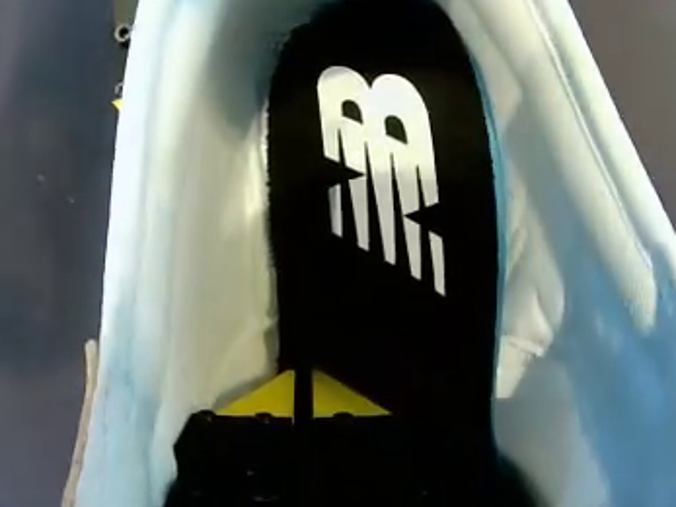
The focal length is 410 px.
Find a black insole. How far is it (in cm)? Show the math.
Location: (388, 297)
Endpoints: (270, 231), (496, 218)
Size in pixels = sqrt((496 - 270)^2 + (231 - 218)^2) = 226 px
Real size ≈ 5.7 cm
Distance = focal length * real size / size in pixels = 410 * 5.7 / 226 = 10.3 cm
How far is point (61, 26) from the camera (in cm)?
16.0
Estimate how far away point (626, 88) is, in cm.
13.2
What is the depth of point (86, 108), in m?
0.153
